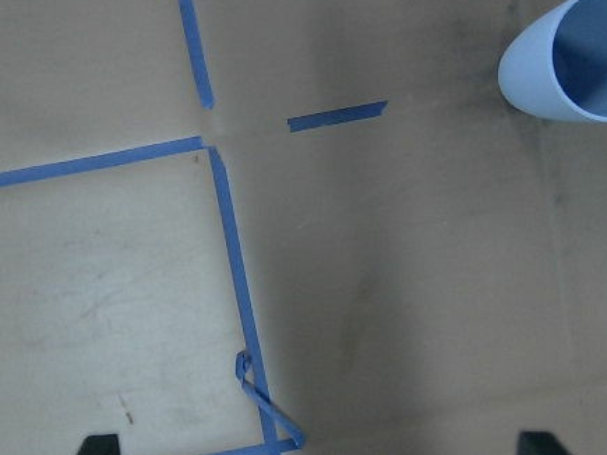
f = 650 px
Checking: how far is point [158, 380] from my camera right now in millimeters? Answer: 486
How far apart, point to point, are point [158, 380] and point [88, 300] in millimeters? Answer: 80
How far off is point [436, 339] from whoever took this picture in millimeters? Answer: 498
